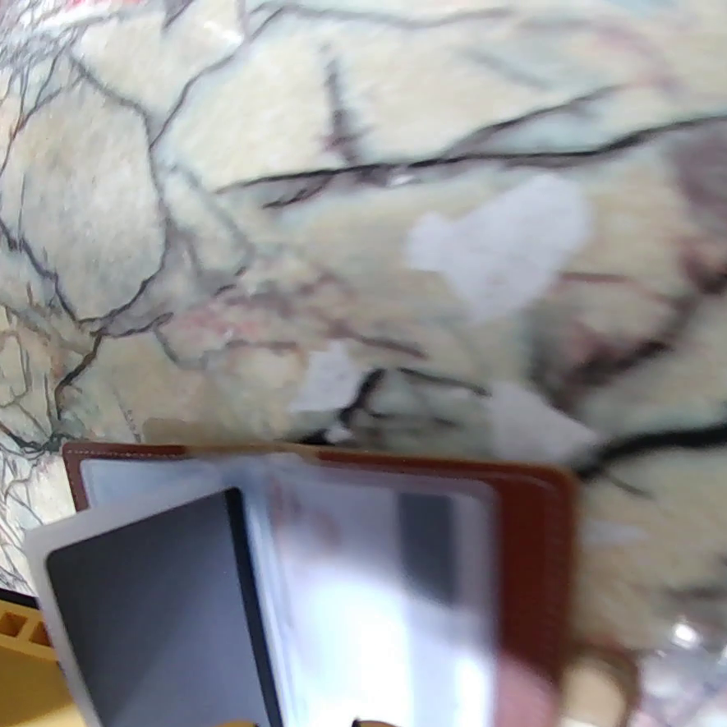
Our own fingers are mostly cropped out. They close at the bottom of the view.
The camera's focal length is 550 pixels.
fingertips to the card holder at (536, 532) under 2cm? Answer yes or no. no
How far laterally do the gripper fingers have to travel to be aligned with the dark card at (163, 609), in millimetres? It's 36mm left.
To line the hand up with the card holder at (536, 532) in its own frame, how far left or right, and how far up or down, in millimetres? You'd move 38mm right and 26mm up.
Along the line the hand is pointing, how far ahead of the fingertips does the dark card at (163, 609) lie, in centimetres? Around 2.9cm to go.
